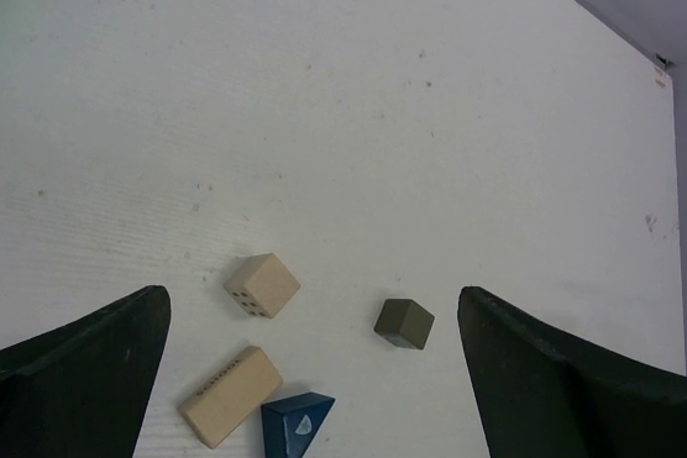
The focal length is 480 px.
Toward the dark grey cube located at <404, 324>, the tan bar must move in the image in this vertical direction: up.
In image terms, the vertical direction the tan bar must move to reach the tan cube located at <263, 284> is up.
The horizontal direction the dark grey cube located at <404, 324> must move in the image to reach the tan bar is left.
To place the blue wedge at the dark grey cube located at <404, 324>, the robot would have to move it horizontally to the right in the image.
